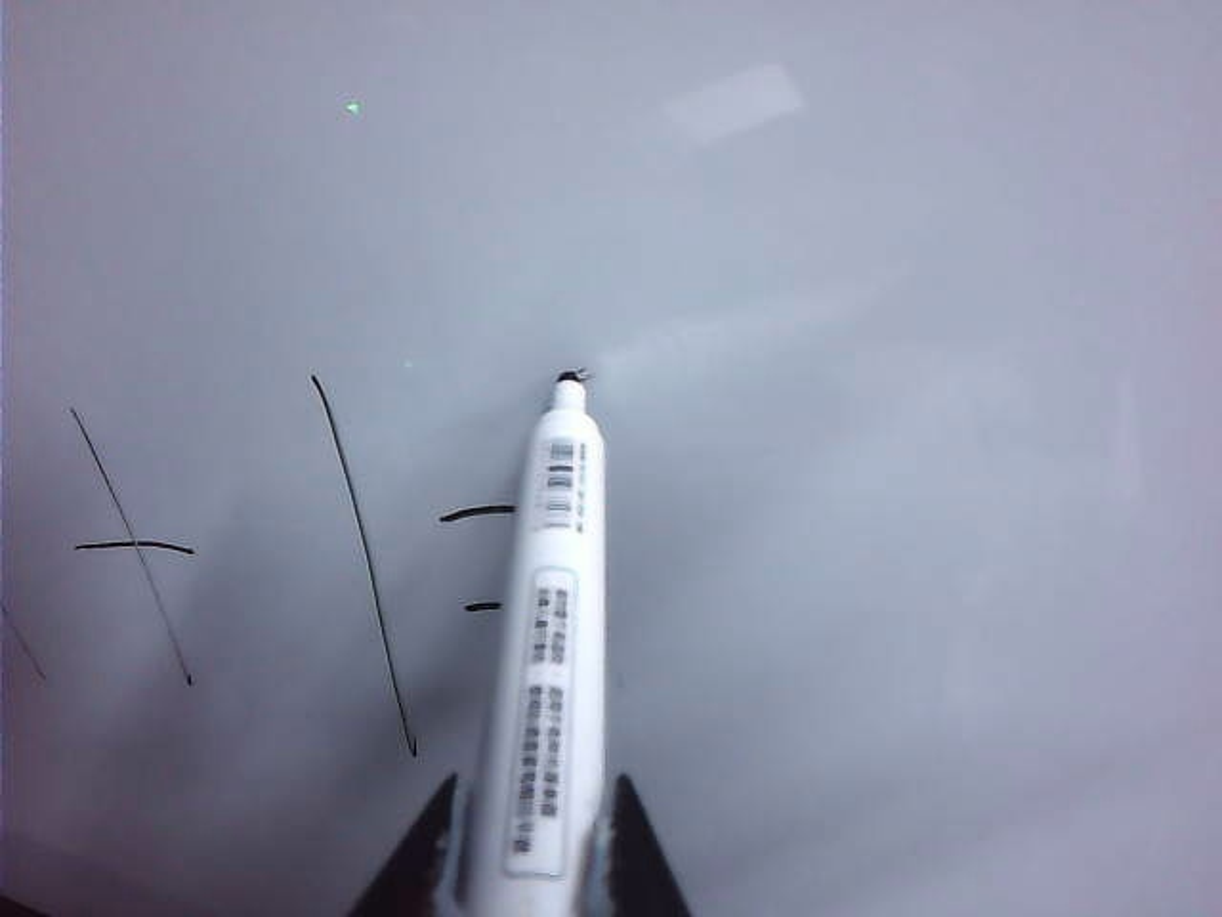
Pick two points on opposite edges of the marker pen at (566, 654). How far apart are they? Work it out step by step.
Actual span ≈ 1.4 cm
Edge pixels: (502, 644), (606, 661)
Span in the image = √((606 - 502)² + (661 - 644)²) = 105 px
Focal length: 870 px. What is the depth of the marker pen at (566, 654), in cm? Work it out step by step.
Distance from the camera = focal length × actual span / span in the image = 870 × 1.4 / 105 = 11.6 cm
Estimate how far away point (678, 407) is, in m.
0.17
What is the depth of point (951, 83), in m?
0.13
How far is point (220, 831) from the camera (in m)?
0.35
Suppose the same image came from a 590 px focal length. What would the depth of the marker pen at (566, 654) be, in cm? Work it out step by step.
Distance from the camera = focal length × actual span / span in the image = 590 × 1.4 / 105 = 7.9 cm
